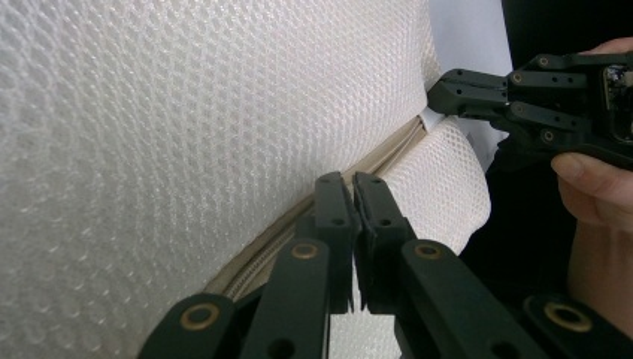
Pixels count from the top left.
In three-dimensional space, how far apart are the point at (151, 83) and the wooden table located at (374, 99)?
I don't see a wooden table.

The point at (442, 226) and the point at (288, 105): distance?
11.3 centimetres.

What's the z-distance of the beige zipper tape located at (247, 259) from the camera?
9.4 centimetres.

